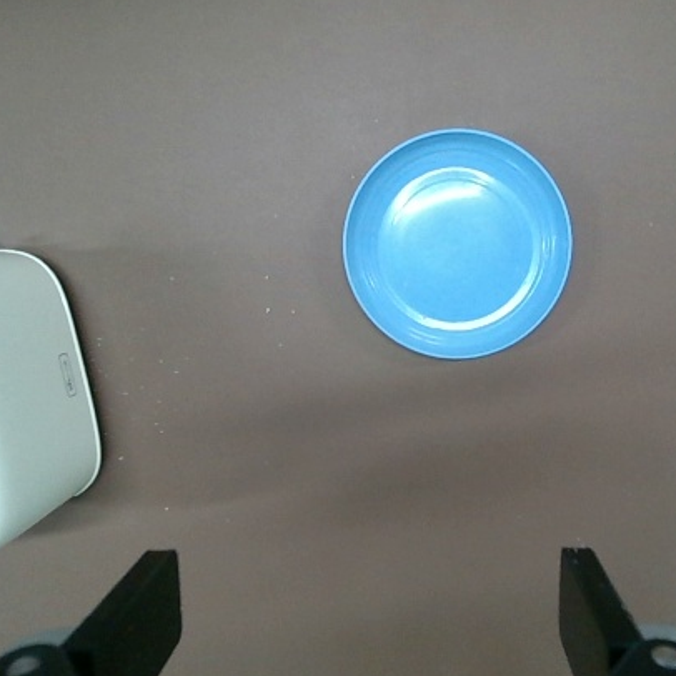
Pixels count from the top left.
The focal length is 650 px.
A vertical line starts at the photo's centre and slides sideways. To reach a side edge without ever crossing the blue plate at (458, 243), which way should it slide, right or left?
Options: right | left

left

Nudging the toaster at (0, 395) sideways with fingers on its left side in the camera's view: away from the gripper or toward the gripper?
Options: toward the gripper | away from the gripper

toward the gripper

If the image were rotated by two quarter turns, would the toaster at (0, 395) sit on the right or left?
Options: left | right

right

